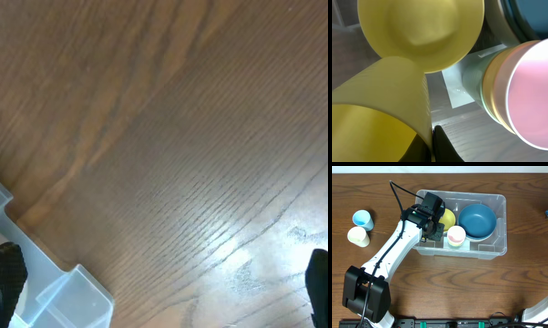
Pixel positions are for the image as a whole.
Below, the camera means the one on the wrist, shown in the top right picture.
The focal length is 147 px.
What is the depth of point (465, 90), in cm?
21.6
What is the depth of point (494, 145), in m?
0.240
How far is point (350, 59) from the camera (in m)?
0.204
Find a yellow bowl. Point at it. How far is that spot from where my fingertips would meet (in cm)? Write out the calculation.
Where the fingertips would meet: pixel (426, 133), depth ≈ 9.5 cm
Yellow bowl: pixel (420, 31), depth ≈ 18.7 cm
Forward = object depth - fingertip depth = 18.7 - 9.5 = 9.2 cm
Right of the fingertips ≈ -0.9 cm
Down from the fingertips ≈ -9.7 cm
Distance = √(forward² + right² + down²) = √(9.2² + (-0.9)² + (-9.7)²) = 13.4 cm
